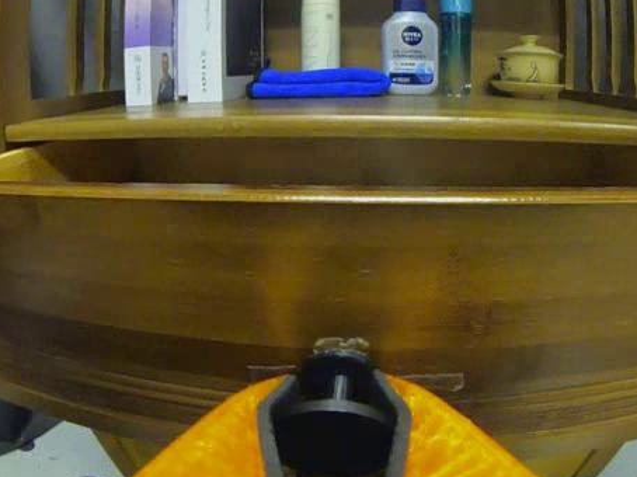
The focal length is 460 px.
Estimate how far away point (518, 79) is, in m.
0.490
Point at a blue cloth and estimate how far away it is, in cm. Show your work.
Position in the image: (338, 83)
Edge pixels: (250, 84), (389, 81)
Apparent span = √((389 − 250)² + (84 − 81)²) = 139 px
Real span ≈ 13.8 cm
Depth = focal length × real span ÷ apparent span = 460 × 13.8 ÷ 139 = 45.7 cm
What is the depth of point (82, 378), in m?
0.174
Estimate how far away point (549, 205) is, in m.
0.133
